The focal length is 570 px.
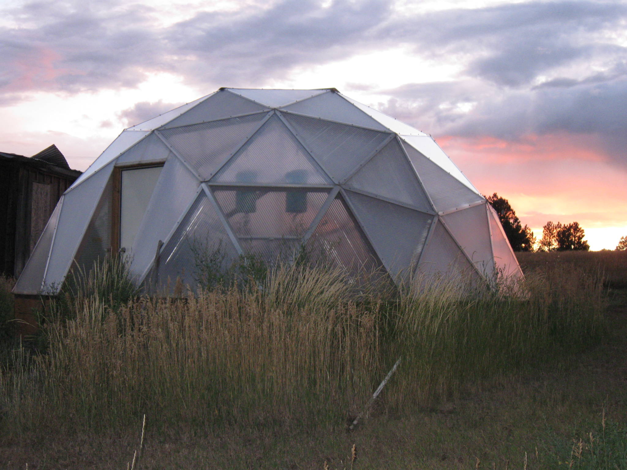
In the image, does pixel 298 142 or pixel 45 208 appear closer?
pixel 298 142

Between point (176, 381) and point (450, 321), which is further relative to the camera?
point (450, 321)

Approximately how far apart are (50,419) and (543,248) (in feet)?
157

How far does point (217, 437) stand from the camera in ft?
17.8

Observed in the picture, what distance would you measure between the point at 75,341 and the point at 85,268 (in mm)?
4795

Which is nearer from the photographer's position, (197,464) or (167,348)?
(197,464)

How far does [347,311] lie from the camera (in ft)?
24.0

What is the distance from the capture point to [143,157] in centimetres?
1122

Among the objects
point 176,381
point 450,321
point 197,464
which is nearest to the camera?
point 197,464

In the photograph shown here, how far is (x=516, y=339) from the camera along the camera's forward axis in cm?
876

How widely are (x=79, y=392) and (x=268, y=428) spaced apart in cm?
206

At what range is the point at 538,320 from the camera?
32.2 ft

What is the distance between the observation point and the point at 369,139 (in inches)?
436

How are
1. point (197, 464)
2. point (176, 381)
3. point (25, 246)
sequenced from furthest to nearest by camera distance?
1. point (25, 246)
2. point (176, 381)
3. point (197, 464)

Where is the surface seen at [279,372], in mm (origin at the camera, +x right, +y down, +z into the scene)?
(-359, 1479, 6109)

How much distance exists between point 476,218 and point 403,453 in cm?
778

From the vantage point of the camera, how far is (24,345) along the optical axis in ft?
31.3

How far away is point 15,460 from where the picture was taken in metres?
5.03

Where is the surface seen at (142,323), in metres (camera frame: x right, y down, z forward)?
(-2.54, 1.31, 8.47)

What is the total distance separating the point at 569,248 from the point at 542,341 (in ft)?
143

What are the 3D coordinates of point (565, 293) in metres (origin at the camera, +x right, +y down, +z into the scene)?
(4.81, 1.12, 10.91)

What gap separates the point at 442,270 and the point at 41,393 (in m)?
6.95

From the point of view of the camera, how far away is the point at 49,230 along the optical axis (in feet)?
40.0
